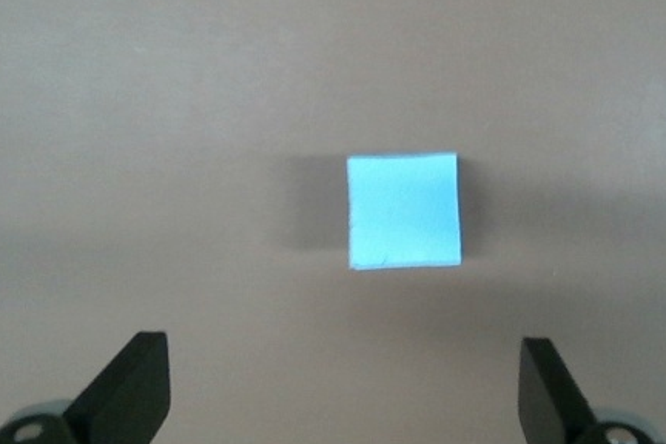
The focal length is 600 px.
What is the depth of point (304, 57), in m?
0.368
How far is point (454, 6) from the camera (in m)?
0.373
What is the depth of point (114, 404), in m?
0.120
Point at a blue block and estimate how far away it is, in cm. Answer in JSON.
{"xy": [403, 195], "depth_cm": 30.7}
